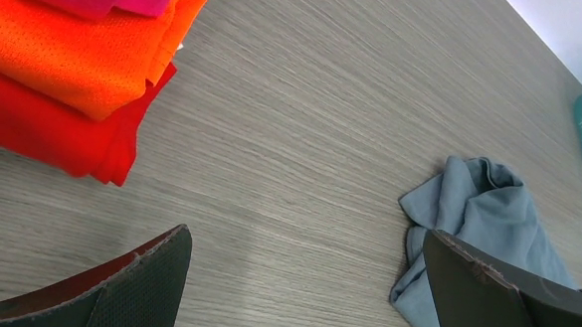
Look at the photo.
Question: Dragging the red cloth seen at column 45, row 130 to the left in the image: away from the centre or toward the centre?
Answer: Away from the centre

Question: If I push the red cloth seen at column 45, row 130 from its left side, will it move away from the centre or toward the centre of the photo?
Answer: Toward the centre

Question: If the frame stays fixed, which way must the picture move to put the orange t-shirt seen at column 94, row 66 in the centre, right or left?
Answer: Right

